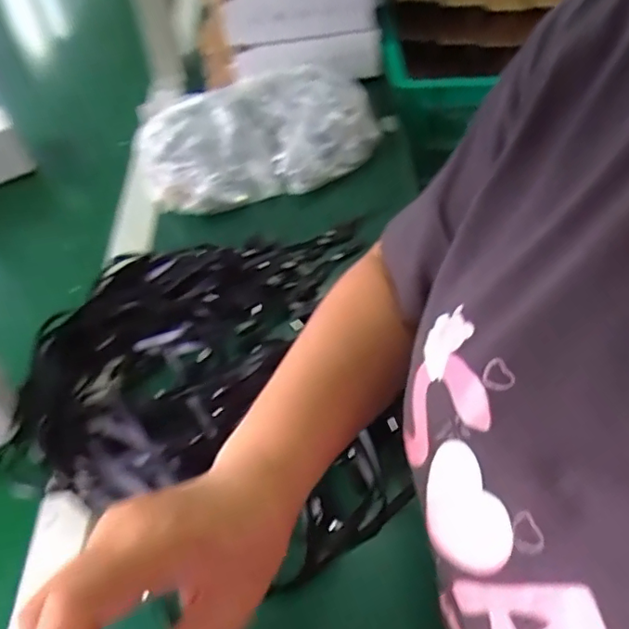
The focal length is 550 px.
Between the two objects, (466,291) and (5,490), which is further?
(5,490)

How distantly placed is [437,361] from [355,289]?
133mm

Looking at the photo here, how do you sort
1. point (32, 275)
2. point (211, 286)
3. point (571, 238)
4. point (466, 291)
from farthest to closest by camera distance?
1. point (32, 275)
2. point (211, 286)
3. point (466, 291)
4. point (571, 238)

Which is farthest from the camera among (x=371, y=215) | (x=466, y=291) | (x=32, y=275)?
(x=32, y=275)

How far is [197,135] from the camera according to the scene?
2.030ft

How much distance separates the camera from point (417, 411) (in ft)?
0.925

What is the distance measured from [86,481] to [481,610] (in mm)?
307

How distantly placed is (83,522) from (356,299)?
0.826ft

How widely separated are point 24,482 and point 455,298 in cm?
35.8

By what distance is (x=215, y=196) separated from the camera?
0.590 m

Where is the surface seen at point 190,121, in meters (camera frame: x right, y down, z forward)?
(-0.141, -0.221, 0.628)

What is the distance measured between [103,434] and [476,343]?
1.048 feet

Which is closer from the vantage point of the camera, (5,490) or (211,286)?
(5,490)

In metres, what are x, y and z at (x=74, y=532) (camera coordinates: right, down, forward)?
(-0.172, 0.156, 0.394)

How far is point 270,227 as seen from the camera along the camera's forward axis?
597 mm

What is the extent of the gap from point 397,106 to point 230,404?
1.450ft

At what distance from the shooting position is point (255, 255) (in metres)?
0.550

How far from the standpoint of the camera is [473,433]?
0.814 feet

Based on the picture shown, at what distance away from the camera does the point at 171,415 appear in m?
0.447

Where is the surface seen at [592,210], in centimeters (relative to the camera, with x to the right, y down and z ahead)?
(11.2, -4.2, 22.2)

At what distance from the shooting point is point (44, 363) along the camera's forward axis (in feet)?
1.591

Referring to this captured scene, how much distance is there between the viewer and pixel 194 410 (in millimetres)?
451

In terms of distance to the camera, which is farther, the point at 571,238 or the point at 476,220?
the point at 476,220
